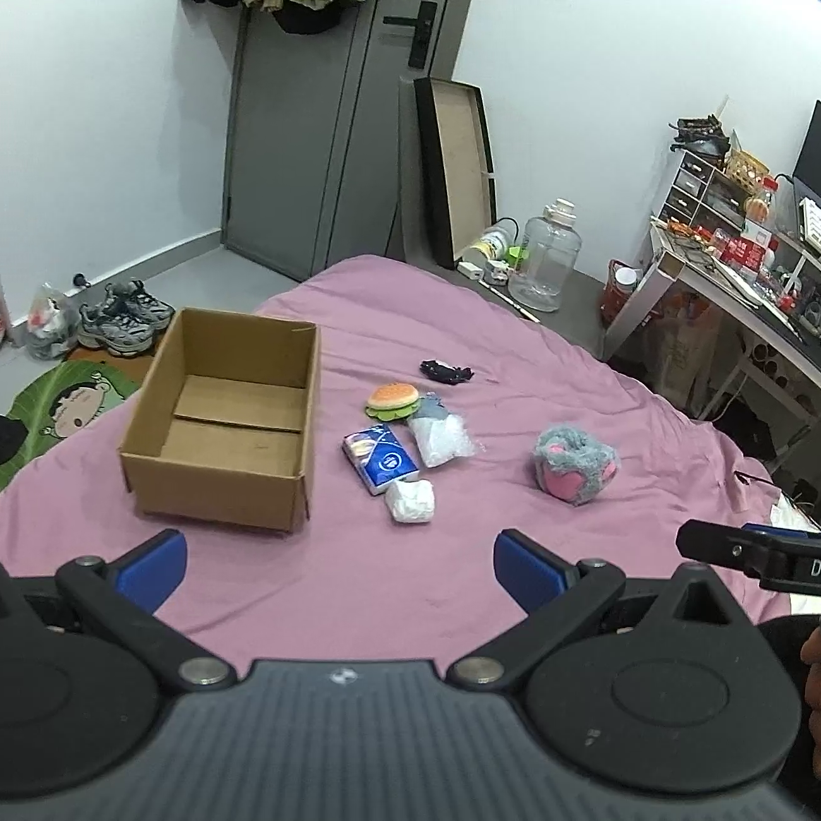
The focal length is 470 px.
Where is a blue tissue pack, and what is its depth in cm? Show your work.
Location: (380, 458)
Edges: (355, 470), (399, 442)
Size in the image = sqrt((399 - 355)^2 + (470 - 442)^2) = 52 px
Actual size ≈ 5.4 cm
Depth = focal length * actual size / size in the image = 470 * 5.4 / 52 = 48.8 cm
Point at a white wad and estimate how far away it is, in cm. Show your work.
Location: (410, 499)
Edges: (384, 502), (434, 502)
Size in the image = 434 - 384 = 50 px
Actual size ≈ 4.7 cm
Depth = focal length * actual size / size in the image = 470 * 4.7 / 50 = 44.2 cm
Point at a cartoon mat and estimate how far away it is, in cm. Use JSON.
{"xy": [62, 403], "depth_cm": 102.7}
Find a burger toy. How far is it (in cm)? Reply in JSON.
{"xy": [393, 401], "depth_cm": 51.4}
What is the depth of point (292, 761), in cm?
4.3
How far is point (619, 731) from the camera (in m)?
0.041
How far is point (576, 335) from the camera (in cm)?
80.4
